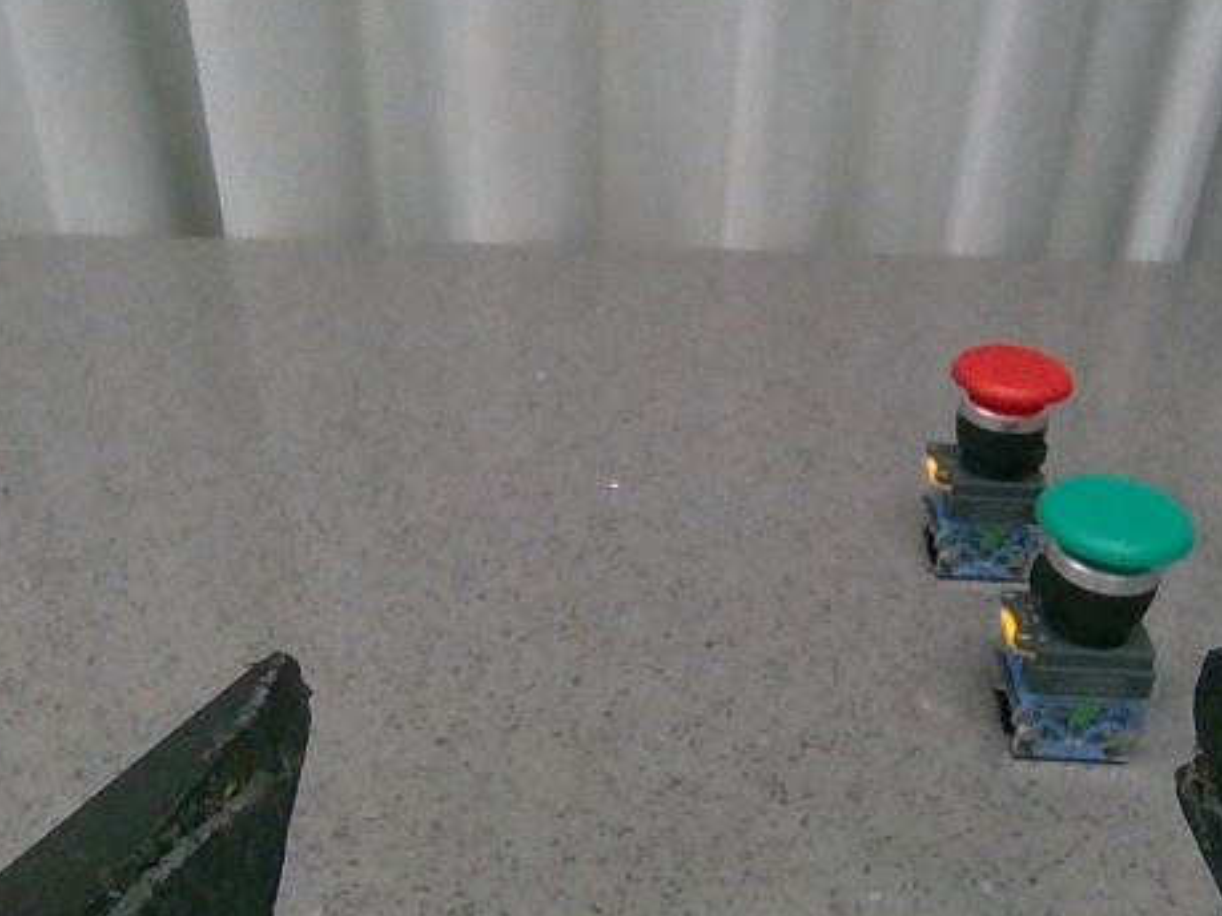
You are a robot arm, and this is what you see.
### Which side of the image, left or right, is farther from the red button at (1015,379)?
left

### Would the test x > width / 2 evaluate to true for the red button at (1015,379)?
yes

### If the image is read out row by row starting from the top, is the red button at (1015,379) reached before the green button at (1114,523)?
yes

